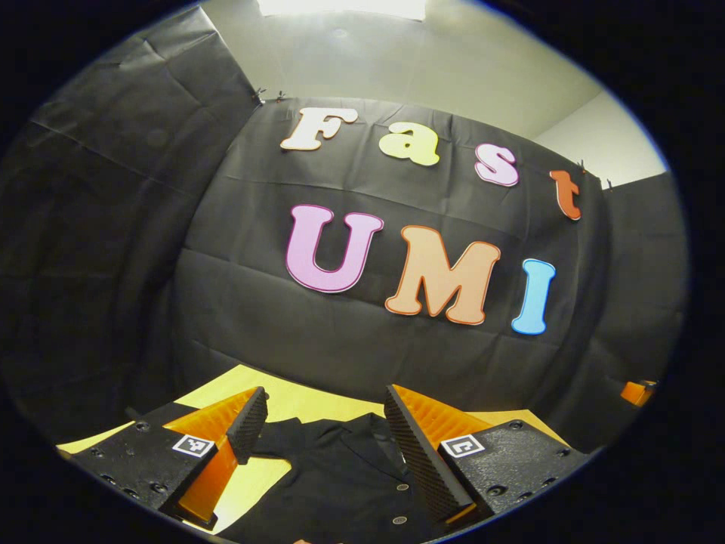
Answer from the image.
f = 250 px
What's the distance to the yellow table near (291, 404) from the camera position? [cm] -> ~54.2 centimetres
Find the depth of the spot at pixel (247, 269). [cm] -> ~77.3 centimetres
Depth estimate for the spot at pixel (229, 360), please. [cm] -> ~72.1 centimetres
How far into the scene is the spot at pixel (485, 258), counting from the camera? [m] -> ~0.698 metres
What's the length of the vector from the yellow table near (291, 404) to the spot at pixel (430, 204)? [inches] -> ~31.9 inches
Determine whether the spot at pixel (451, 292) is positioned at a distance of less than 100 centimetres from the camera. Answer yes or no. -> Yes
